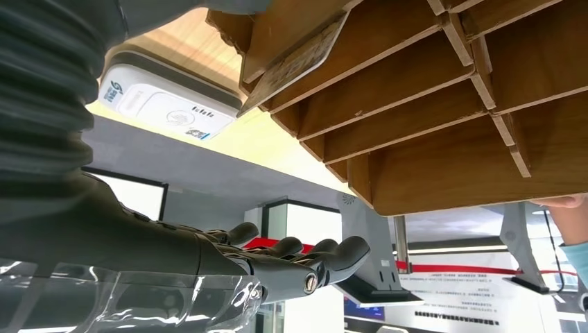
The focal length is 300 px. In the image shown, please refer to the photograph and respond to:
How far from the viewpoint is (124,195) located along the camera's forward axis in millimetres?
2957

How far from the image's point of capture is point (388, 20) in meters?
0.131

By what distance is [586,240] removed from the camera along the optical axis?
612mm

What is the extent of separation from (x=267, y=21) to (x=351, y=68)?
2.45 inches

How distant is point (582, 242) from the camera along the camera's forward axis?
2.027 ft

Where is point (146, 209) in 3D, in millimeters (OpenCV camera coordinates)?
(-1490, 401, 3032)

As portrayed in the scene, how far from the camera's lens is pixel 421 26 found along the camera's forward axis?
0.117 meters

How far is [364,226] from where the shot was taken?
5.025 feet

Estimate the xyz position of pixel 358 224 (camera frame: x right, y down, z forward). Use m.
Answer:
(0.342, 0.282, 1.566)

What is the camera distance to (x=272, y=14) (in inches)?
6.41

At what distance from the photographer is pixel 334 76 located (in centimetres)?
14.4

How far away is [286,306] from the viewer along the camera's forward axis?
335.4cm

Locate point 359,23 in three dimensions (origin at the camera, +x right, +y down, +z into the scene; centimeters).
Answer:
(3.2, -7.0, 14.3)
